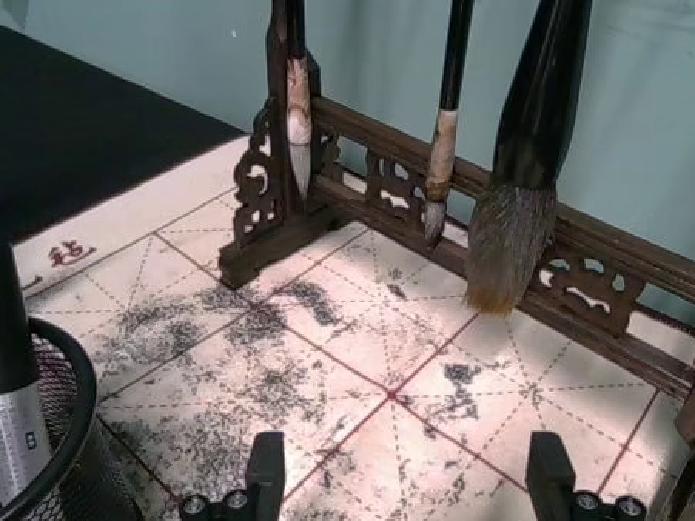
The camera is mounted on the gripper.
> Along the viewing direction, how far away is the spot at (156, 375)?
30.3cm
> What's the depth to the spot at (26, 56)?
61.8cm
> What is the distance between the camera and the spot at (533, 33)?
18.4cm
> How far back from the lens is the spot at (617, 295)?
23.5cm
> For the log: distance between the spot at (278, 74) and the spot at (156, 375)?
16.0cm
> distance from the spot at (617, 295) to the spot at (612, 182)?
11.8cm
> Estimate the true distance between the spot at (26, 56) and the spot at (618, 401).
62.2cm
